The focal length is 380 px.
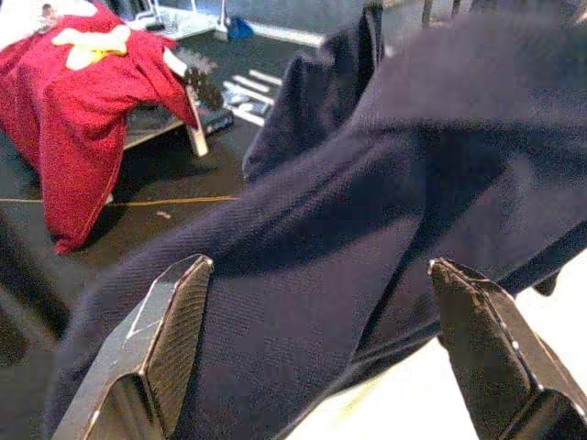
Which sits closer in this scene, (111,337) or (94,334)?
(111,337)

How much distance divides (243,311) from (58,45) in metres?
1.197

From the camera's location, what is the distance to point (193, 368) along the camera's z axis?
0.089 m

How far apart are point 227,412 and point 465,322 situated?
0.213ft

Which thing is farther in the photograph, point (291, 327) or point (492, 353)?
point (291, 327)

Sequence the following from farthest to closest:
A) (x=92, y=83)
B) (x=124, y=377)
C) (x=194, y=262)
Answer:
(x=92, y=83) > (x=194, y=262) > (x=124, y=377)

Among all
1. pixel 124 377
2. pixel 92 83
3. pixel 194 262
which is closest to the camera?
pixel 124 377

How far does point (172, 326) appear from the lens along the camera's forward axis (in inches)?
3.07

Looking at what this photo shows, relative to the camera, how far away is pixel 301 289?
0.116 metres

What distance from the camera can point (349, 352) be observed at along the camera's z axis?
0.364 ft

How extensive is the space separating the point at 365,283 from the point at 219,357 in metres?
0.048

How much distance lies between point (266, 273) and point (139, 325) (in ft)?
0.151

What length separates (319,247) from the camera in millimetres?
119

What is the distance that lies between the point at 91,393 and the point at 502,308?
0.267ft

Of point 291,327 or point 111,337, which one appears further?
point 291,327

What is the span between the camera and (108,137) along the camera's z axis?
964mm

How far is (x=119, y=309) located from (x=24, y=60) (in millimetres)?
1203

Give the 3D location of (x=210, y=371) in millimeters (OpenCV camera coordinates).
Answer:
(-23, 41, 100)

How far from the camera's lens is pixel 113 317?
102mm

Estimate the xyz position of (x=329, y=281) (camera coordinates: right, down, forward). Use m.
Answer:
(0.010, 0.020, 0.118)

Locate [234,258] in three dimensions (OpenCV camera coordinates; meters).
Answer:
(-0.018, 0.012, 0.111)

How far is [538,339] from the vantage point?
0.242ft

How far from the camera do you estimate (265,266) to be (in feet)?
0.379
